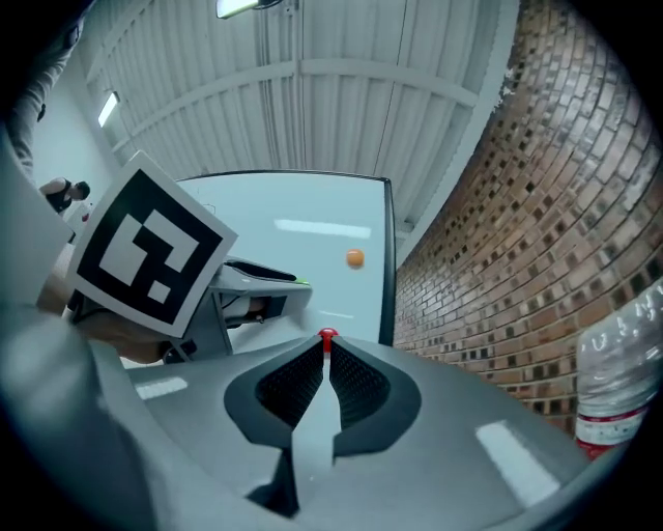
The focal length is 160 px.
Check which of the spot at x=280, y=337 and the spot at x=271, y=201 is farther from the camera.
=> the spot at x=271, y=201
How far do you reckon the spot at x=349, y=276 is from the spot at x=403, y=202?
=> 1757 mm
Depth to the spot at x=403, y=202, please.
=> 1637 mm
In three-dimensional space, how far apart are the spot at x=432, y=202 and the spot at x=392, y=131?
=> 745 mm
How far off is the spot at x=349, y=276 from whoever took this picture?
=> 234 mm
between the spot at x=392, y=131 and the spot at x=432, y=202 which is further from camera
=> the spot at x=432, y=202
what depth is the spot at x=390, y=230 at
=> 284 mm
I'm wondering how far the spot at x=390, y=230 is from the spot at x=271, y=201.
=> 271 mm
